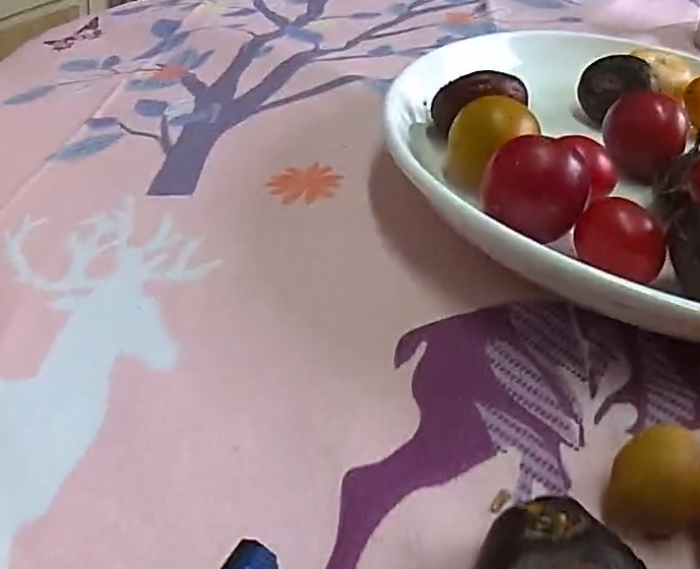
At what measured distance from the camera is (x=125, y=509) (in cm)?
15.5

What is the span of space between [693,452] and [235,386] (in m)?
0.13

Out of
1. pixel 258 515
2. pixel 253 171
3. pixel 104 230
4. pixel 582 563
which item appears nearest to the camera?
pixel 582 563

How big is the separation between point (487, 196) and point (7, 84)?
432 mm

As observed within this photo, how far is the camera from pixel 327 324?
206 mm

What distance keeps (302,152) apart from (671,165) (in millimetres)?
166

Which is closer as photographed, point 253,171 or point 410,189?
point 410,189

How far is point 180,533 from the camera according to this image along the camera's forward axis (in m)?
0.15

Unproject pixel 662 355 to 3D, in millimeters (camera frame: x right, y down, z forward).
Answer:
(103, 22, 187)

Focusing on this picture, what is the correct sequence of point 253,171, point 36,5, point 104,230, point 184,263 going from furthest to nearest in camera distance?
point 36,5 > point 253,171 > point 104,230 > point 184,263

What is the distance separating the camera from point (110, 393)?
0.19 meters

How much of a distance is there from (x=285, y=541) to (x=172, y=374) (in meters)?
0.07

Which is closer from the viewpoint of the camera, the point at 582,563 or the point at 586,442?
the point at 582,563

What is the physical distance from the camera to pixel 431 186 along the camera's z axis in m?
0.20

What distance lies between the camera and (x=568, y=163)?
19.9 centimetres

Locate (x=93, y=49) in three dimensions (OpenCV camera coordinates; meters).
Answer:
(-0.230, -0.207, 0.487)

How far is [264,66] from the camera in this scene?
1.296 feet

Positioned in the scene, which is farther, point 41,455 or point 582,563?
point 41,455

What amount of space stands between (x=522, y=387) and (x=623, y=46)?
0.26m

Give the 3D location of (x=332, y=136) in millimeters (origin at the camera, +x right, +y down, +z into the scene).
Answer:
(-11, -73, 306)

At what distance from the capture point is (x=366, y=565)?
0.14 m

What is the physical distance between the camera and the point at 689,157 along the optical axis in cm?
20.3

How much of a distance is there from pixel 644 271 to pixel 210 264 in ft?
0.51
